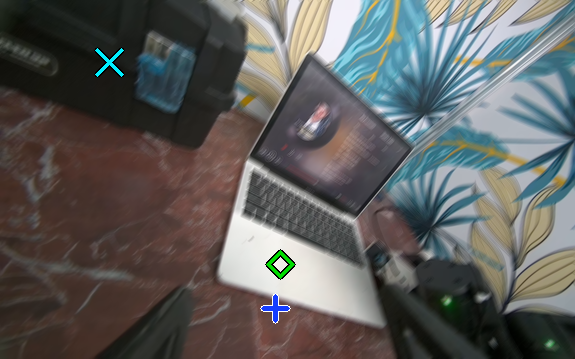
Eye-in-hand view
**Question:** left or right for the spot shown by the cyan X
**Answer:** Left.

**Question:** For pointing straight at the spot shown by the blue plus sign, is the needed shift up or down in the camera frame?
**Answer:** Down.

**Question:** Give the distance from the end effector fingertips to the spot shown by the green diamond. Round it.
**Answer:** 21 cm.

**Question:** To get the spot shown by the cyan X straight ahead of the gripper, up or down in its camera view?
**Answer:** Up.

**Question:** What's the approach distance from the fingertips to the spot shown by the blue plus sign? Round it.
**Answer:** 10 cm.

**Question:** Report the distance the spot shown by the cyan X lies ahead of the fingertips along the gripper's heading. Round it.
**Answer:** 18 cm.

